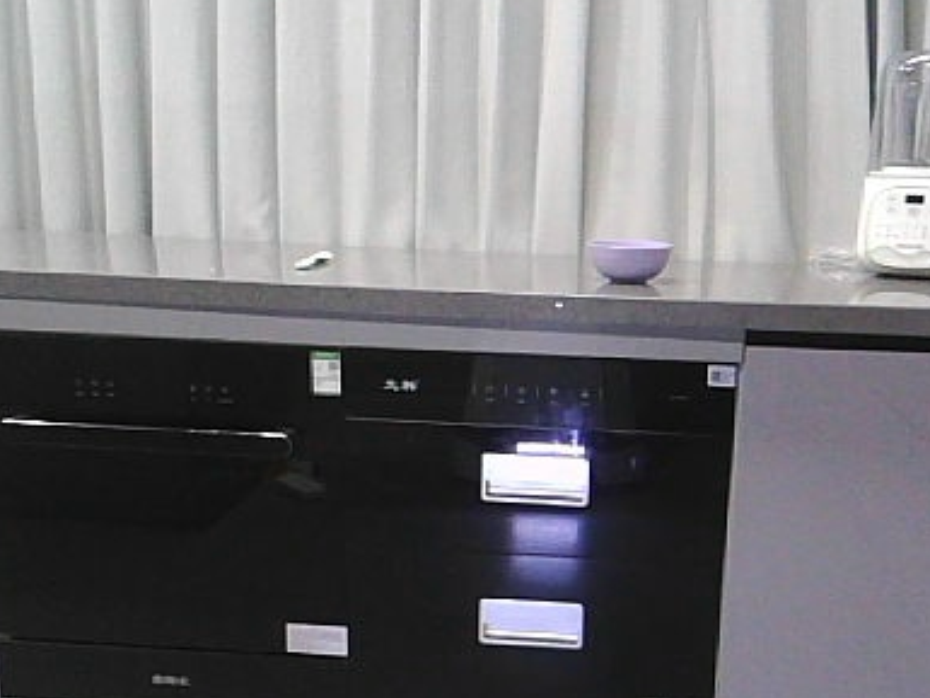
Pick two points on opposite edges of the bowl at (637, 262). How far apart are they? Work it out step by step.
Physical span ~ 11.4 cm
Opposite edges: (593, 262), (667, 262)
Span in the image = 667 - 593 = 74 px
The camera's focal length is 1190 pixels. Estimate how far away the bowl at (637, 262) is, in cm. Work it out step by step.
Distance = focal length * physical span / span in the image = 1190 * 11.4 / 74 = 183.3 cm
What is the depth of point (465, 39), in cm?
222.5
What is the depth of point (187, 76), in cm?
227.0
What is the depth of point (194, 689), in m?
1.951
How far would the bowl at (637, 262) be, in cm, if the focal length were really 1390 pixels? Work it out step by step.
Distance = focal length * physical span / span in the image = 1390 * 11.4 / 74 = 214.1 cm
